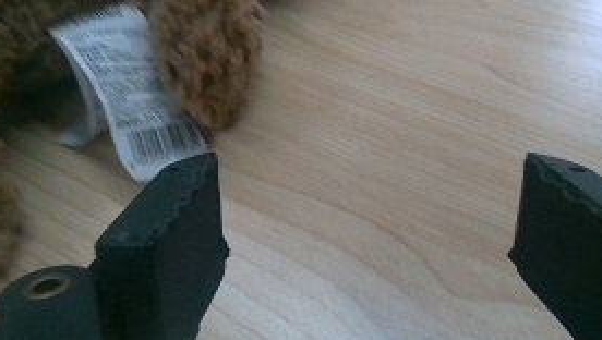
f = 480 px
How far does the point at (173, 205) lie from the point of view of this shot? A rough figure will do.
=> Its depth is about 8 centimeters.
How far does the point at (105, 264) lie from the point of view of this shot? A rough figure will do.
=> Its depth is about 7 centimeters.
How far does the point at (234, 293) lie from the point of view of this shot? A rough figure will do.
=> Its depth is about 15 centimeters.
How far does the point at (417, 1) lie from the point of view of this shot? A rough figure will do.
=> Its depth is about 24 centimeters.
